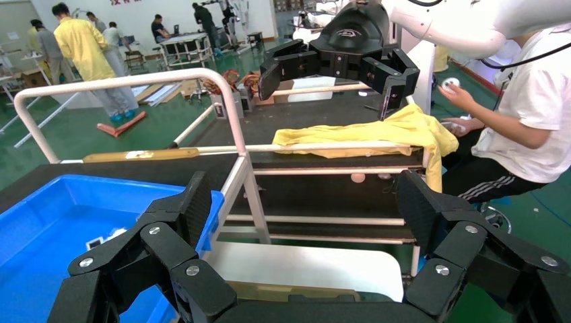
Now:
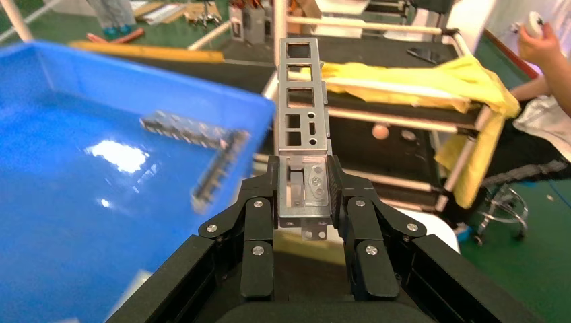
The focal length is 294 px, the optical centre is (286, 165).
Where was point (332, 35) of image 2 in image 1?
[302, 100]
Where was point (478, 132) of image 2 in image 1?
[425, 169]
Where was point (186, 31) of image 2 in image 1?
[184, 105]
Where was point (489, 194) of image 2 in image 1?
hidden
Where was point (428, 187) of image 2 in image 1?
[403, 221]
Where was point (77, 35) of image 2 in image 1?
[88, 127]
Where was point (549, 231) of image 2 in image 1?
[542, 244]
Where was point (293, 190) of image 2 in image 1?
hidden
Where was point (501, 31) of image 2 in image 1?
[467, 61]
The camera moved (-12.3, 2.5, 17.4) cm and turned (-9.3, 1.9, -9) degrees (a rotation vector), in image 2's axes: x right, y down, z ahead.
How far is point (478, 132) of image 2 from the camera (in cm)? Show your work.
Match in image 1: (425, 169)
Lens distortion: small
Corrected for the turn = (425, 169) rotated by (9.3, -1.9, 9) degrees = (415, 142)
Parallax in x = 415 − 478 = -63 px
Pixels from centre = 415 − 286 = 129 px
Depth = (focal length × move right − pixels from centre × move ahead) ÷ parallax = (294 × (-12.3) − 129 × 17.4) ÷ (-63) = (-3616.2 − 2244.6) ÷ (-63) = -5860.8 ÷ (-63) = 93.0 cm
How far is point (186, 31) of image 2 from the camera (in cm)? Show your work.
Match in image 1: (184, 105)
Lens distortion: small
Corrected for the turn = (184, 105) rotated by (9.3, -1.9, 9) degrees = (182, 35)
Parallax in x = 182 − 186 = -4 px, too small to triangulate
Depth by eye ≈ 482.9 cm
